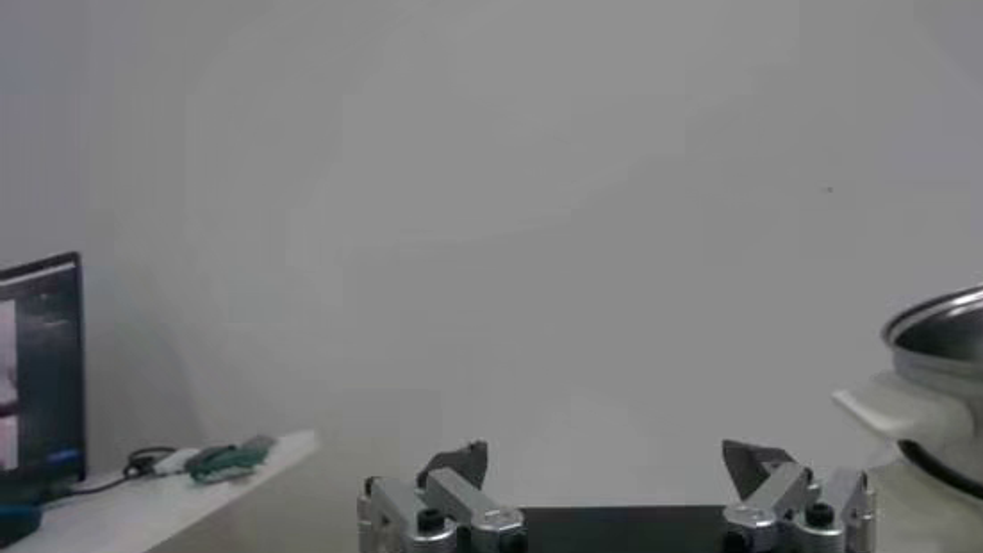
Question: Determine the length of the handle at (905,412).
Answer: 71 mm.

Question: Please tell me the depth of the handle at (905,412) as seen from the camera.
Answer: 315 mm.

